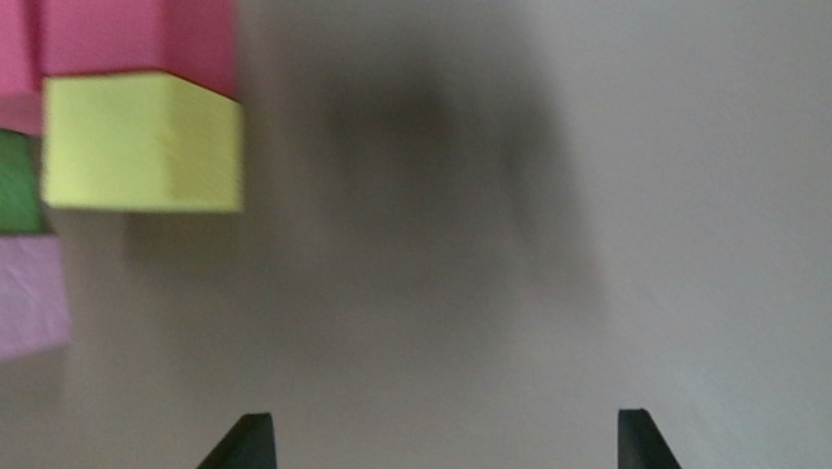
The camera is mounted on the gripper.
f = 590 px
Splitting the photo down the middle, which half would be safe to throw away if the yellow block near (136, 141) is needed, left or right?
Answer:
right
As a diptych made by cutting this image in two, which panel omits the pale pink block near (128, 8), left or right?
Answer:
right
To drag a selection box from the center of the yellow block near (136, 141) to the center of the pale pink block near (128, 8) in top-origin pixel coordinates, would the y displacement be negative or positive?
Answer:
negative
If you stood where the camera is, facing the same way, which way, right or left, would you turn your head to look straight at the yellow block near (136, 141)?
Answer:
left
